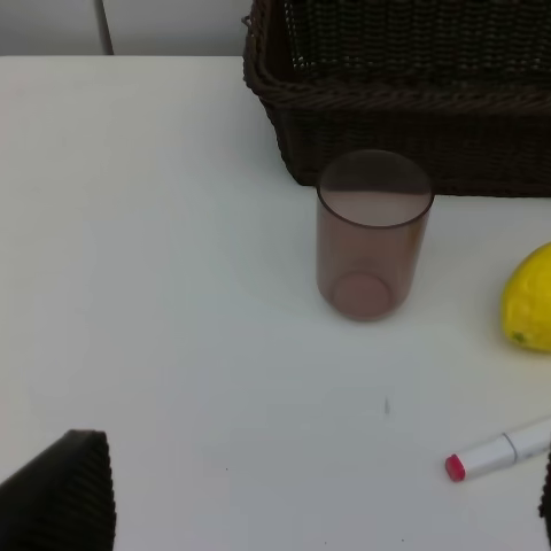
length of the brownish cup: 4.3 inches.
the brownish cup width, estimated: 2.4 inches.
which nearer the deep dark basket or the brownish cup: The brownish cup.
